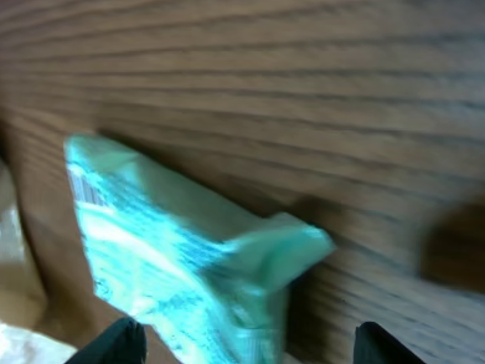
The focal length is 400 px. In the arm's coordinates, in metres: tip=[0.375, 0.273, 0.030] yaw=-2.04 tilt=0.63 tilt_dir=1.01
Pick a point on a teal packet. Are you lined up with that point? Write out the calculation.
Teal packet: pixel (196, 262)
Going straight down, the gripper lands at: (328, 273)
Offset right in the image ≈ -0.028 m
Offset up in the image ≈ 0.007 m
Image right, in the arm's axes = (cos(yaw), sin(yaw)) = (cos(-2.04), sin(-2.04)) = (-0.452, -0.892)
Image up, in the arm's axes = (-sin(yaw), cos(yaw)) = (0.892, -0.452)
Move = offset right * image right + offset up * image up = -0.028 * (-0.452, -0.892) + 0.007 * (0.892, -0.452) = (0.019, 0.022) m
Goal = tip + move = (0.375, 0.273) + (0.019, 0.022) = (0.394, 0.295) m
Distance to move = sqrt(0.019^2 + 0.022^2) = 0.029 m
Lined up (within 0.02 m)? 0.029 >= 0.02, so no
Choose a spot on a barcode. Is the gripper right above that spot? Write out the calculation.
Barcode: pixel (86, 194)
Going straight down, the gripper lands at: (328, 273)
Offset right in the image ≈ -0.092 m
Offset up in the image ≈ 0.011 m
Image right, in the arm's axes = (cos(yaw), sin(yaw)) = (cos(-2.04), sin(-2.04)) = (-0.452, -0.892)
Image up, in the arm's axes = (-sin(yaw), cos(yaw)) = (0.892, -0.452)
Move = offset right * image right + offset up * image up = -0.092 * (-0.452, -0.892) + 0.011 * (0.892, -0.452) = (0.051, 0.077) m
Goal = tip + move = (0.375, 0.273) + (0.051, 0.077) = (0.426, 0.350) m
Distance to move = sqrt(0.051^2 + 0.077^2) = 0.092 m
Lined up (within 0.02 m)? 0.092 >= 0.02, so no
